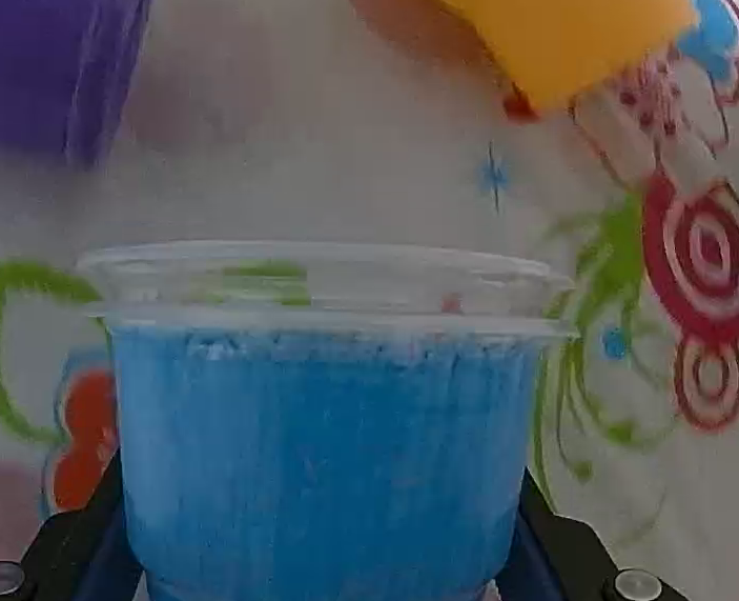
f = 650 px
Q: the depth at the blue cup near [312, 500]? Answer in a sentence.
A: The camera is 7.6 cm from the blue cup near [312, 500].
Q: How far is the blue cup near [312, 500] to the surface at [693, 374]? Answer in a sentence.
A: It comes to 13.5 cm.
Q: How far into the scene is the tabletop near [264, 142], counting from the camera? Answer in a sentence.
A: That's 15.0 cm.
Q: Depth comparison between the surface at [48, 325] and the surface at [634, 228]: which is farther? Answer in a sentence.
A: It would be the surface at [634, 228].
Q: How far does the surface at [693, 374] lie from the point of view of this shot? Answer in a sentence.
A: The surface at [693, 374] sits about 16.7 cm away.
